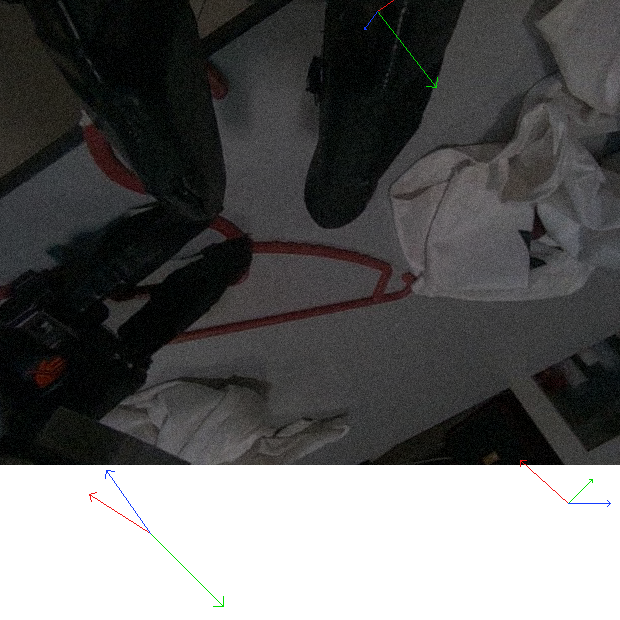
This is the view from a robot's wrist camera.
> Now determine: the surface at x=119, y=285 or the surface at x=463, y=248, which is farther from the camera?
surface at x=463, y=248
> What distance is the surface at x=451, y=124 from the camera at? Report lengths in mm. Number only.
221
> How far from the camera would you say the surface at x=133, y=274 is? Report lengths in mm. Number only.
172
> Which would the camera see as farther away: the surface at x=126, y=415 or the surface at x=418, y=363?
surface at x=418, y=363
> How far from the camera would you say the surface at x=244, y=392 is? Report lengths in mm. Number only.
327
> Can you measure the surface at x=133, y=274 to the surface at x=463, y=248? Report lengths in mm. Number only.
229
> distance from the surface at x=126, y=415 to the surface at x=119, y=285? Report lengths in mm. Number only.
185
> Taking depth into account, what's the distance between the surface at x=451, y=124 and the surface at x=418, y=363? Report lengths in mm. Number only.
327
